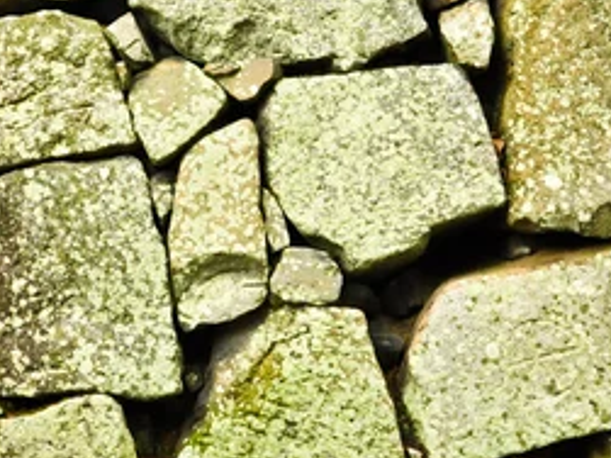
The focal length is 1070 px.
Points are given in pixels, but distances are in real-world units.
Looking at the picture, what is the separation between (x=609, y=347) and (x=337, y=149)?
1.27 metres

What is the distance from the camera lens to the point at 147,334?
410 cm

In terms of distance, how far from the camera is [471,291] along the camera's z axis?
4.21 meters

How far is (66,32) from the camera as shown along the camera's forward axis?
422cm

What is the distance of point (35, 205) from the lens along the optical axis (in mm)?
4092

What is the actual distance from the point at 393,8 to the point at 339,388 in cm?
152

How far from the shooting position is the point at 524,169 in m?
4.27

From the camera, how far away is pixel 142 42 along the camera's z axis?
4.28m

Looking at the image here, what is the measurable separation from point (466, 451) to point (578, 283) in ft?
2.52

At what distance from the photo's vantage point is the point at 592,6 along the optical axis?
4.36 m

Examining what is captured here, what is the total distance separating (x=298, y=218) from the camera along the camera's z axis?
4187 millimetres

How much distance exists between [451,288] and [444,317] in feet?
0.44

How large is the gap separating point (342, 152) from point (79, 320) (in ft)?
3.97

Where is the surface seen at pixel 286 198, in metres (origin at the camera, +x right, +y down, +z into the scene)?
(-0.08, -0.12, 4.20)

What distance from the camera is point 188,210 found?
4155 mm

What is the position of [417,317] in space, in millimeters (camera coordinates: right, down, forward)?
(449, 362, 4440)

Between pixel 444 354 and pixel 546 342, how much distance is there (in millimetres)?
384

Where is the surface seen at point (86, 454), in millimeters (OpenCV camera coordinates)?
(-833, 858, 4014)
